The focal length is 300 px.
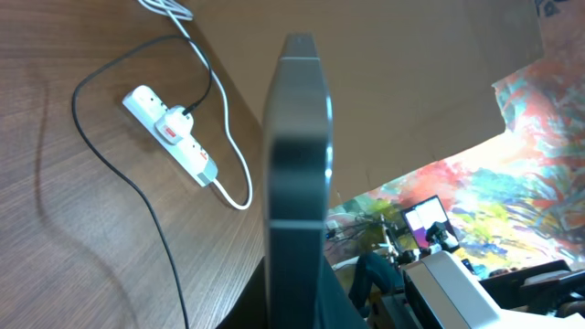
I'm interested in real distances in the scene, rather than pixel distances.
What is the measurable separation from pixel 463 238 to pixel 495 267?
44.7 centimetres

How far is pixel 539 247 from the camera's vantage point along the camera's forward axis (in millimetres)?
2465

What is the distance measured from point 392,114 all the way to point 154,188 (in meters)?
0.68

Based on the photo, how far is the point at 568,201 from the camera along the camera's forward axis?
233.5cm

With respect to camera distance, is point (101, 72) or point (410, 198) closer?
point (101, 72)

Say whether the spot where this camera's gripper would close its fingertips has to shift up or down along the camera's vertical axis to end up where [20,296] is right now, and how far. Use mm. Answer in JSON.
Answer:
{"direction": "down", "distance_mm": 84}

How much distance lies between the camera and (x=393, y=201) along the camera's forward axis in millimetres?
2464

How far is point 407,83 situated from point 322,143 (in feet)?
2.83

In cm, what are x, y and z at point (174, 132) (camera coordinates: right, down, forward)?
(-19.3, -5.5, 48.1)

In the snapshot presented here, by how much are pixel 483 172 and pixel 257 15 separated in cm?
225.2

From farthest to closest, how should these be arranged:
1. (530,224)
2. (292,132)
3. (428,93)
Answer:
(530,224) > (428,93) > (292,132)

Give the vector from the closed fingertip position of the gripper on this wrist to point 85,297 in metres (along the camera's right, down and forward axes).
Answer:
(-0.218, 0.105, 0.214)

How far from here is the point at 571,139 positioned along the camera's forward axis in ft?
7.14

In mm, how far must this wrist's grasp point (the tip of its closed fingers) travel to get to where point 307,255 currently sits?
40

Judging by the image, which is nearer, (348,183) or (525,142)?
(348,183)

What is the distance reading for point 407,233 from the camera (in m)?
2.38

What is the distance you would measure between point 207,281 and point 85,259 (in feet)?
0.62

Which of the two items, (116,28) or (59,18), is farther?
(116,28)

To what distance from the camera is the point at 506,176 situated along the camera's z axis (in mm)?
2308

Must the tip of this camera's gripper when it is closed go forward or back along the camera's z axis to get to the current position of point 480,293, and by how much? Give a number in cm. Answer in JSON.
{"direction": "forward", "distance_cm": 3.0}

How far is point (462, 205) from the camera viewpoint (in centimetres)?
241.8

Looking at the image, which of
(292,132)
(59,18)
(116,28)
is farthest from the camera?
(116,28)

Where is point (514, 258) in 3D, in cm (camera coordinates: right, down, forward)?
(190.6, 79.5, 252.4)

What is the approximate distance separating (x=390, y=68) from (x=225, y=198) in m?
0.56

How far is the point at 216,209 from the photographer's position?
0.57 metres

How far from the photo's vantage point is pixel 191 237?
480 mm

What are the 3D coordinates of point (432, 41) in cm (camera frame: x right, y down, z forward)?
(36.7, -32.6, 77.2)
